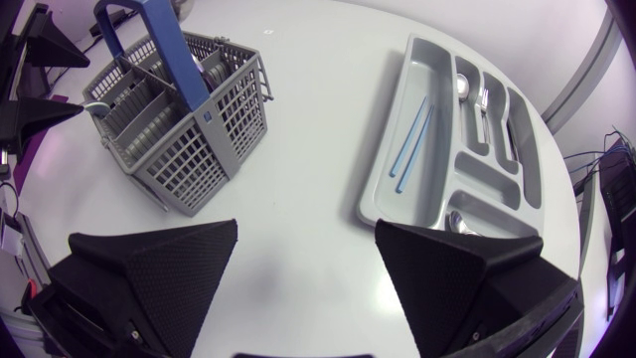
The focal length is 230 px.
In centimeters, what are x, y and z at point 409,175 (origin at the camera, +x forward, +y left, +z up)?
(25.9, -12.4, -1.0)

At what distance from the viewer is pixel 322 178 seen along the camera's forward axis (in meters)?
0.256

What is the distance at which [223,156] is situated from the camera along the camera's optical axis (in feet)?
0.680

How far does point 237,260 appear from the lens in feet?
0.687

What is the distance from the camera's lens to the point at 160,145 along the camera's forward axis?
0.133 m

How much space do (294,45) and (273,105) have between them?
0.168 meters

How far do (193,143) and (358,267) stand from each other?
7.63 inches

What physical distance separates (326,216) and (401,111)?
194mm

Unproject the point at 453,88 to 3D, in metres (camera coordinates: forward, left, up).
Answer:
(0.271, -0.215, 0.118)

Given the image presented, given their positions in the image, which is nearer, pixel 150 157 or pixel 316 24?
pixel 150 157

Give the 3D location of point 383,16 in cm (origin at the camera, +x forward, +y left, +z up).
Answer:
(48.8, -20.0, 40.8)

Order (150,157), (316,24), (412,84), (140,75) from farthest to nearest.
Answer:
(316,24)
(412,84)
(140,75)
(150,157)

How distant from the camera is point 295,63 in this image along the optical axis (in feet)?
1.174

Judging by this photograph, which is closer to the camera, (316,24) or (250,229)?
(250,229)

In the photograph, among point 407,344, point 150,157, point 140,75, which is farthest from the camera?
point 140,75

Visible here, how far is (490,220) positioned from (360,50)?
1.202 ft

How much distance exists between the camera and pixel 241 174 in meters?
0.255

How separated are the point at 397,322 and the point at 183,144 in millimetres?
260

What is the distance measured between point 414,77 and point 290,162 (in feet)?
0.922

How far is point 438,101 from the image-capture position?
0.320 meters

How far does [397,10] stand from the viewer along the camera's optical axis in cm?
50.8

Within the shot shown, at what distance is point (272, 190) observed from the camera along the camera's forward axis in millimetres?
248

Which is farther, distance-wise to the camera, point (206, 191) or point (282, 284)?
point (206, 191)
